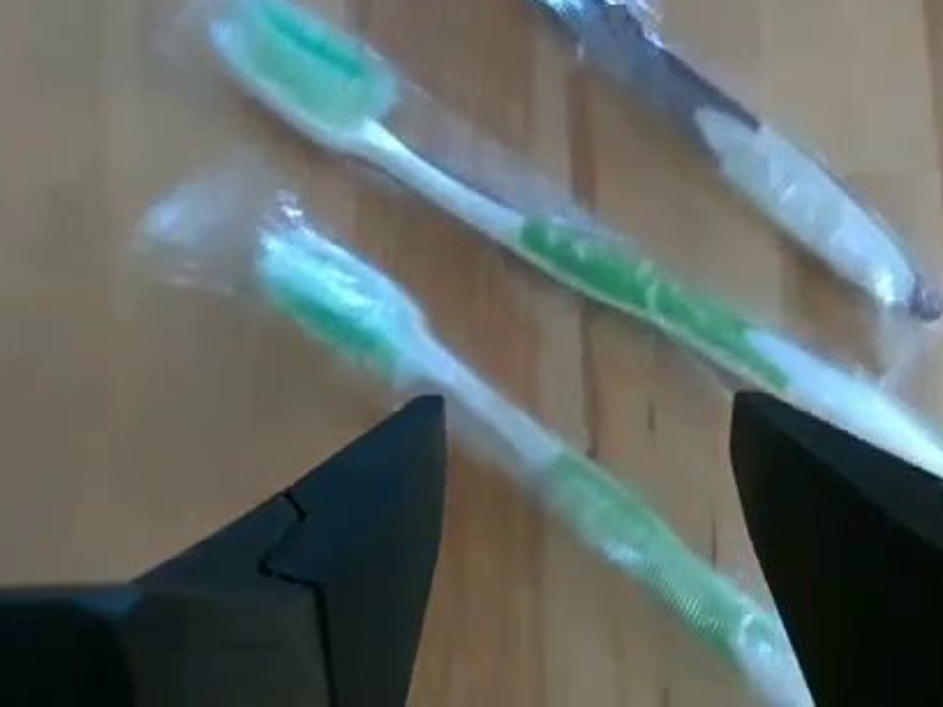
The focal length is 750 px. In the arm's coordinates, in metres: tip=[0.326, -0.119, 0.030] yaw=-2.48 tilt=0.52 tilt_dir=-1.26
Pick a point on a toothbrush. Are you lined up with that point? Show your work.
Toothbrush: at (322, 287)
Spot straight below the gripper: (553, 411)
Offset right in the picture ≈ -0.042 m
Offset up in the picture ≈ 0.021 m
Picture right, in the arm's axes = (cos(yaw), sin(yaw)) = (cos(-2.48), sin(-2.48)) = (-0.789, -0.614)
Picture up, in the arm's axes = (-sin(yaw), cos(yaw)) = (0.614, -0.789)
Move = offset right × picture right + offset up × picture up = -0.042 × (-0.789, -0.614) + 0.021 × (0.614, -0.789) = (0.046, 0.009) m
Target = tip + move = (0.326, -0.119) + (0.046, 0.009) = (0.372, -0.110) m
Distance to move = √(0.046² + 0.009²) = 0.047 m
Lined up (within 0.02 m)? 0.047 ≥ 0.02, so no
